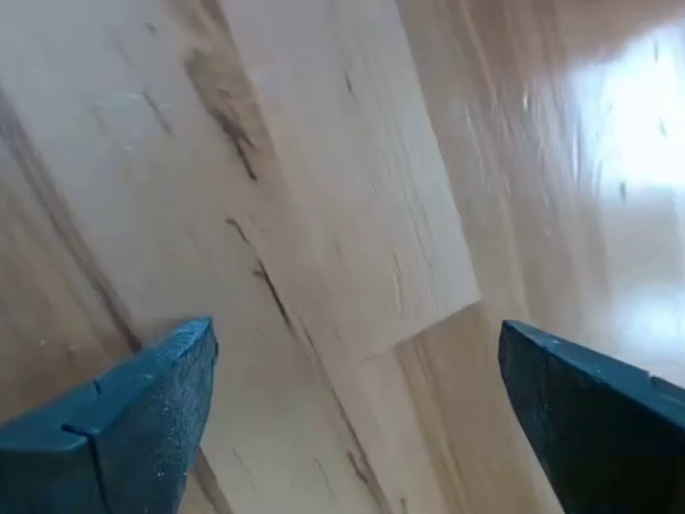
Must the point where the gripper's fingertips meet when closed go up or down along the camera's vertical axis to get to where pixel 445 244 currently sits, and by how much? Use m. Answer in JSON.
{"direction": "up", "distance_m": 0.022}

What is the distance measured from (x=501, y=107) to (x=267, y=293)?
0.281ft

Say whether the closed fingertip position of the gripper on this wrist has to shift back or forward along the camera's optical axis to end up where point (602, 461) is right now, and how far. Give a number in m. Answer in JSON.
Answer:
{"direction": "back", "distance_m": 0.034}

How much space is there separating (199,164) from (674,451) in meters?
0.099

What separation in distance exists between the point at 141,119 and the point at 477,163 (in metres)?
0.090

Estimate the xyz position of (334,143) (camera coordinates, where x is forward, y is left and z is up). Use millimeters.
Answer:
(117, 2, 28)

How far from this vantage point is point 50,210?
93 mm

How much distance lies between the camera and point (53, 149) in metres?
0.092

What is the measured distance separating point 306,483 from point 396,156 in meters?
0.091

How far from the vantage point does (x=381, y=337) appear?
0.129 metres

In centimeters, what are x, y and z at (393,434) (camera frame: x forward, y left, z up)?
(13.4, -1.4, -5.1)

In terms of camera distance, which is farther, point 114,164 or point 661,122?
point 661,122

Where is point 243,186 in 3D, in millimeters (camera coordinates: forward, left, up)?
(109, 24, 17)

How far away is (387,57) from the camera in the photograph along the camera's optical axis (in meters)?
0.120

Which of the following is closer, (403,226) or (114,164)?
(114,164)

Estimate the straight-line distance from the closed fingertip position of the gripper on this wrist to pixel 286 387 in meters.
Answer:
0.026

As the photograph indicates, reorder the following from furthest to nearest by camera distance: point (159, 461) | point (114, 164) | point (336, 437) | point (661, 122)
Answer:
1. point (661, 122)
2. point (336, 437)
3. point (114, 164)
4. point (159, 461)

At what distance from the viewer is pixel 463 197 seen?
0.440 feet

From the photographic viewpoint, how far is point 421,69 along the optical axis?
4.89 inches

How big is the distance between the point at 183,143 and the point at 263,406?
0.067 m

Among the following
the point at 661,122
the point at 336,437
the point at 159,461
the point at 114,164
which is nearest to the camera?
the point at 159,461

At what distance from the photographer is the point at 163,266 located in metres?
0.103

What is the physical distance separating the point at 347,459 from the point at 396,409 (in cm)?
1.9

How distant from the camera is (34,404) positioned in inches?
3.77

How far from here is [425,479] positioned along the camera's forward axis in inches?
5.52

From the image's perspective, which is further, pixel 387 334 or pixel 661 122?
pixel 661 122

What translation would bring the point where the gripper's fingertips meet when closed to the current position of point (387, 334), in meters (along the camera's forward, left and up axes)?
(0.020, -0.007, -0.002)
